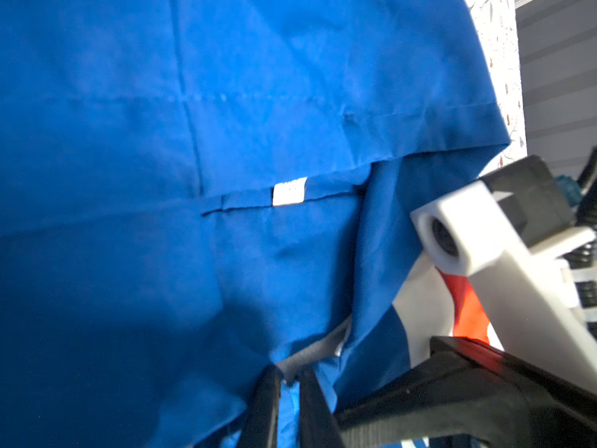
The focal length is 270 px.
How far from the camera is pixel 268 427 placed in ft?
0.220

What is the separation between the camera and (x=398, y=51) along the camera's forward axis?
0.113 meters

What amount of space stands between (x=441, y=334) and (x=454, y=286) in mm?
29

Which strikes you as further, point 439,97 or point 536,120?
point 536,120

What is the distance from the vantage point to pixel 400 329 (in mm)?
139

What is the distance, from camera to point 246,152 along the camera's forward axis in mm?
64

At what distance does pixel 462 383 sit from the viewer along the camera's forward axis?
0.109 meters

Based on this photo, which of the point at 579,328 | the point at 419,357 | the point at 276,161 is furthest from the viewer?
the point at 419,357

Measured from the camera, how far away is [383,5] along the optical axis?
10.5 centimetres

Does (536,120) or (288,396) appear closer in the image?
(288,396)

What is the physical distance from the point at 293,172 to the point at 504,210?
0.082 m

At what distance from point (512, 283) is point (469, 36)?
0.338 feet

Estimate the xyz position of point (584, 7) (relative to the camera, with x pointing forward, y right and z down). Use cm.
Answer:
(43.5, 43.9, -31.2)

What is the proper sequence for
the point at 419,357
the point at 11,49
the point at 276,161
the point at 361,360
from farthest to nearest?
1. the point at 419,357
2. the point at 361,360
3. the point at 276,161
4. the point at 11,49

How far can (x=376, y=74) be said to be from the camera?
0.352 feet

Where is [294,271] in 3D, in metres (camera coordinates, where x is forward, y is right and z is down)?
(0.108, -0.002, 0.018)

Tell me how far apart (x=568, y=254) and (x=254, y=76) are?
0.135m

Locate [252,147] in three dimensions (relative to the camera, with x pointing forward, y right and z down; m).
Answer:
(0.065, -0.011, -0.017)

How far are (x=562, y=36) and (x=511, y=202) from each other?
0.568 metres

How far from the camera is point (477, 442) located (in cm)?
9.0

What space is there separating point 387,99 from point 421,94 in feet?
0.071

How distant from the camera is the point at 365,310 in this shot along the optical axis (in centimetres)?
11.8

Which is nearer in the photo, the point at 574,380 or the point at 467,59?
the point at 574,380
